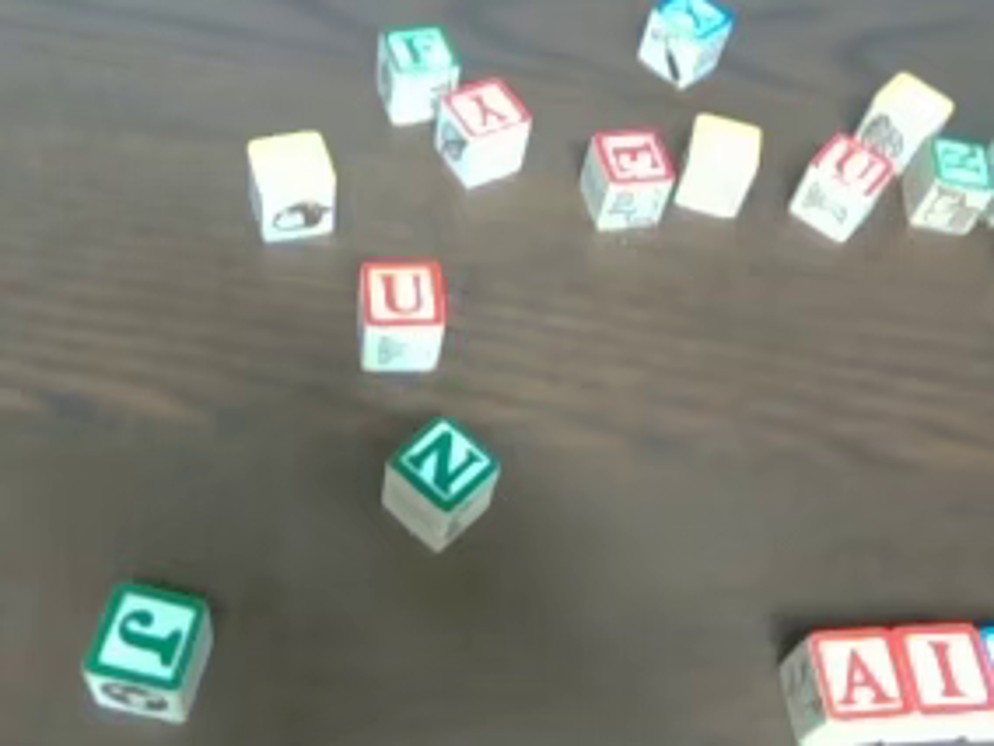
Query: Sweeping your eyes left to right across the picture, which one do you see second, the blue-faced cube at x=691, y=26 or the block at x=145, y=660?
Result: the blue-faced cube
Query: If the blue-faced cube at x=691, y=26 and the block at x=145, y=660 were packed into a tray keeping their left-to-right order from the photo, which end would the block at x=145, y=660 go in, left or right?
Result: left
Query: If you slide a sheet of paper down over the printed photo from its top edge, which of the blue-faced cube at x=691, y=26 or the block at x=145, y=660 gets hidden first?
Result: the blue-faced cube
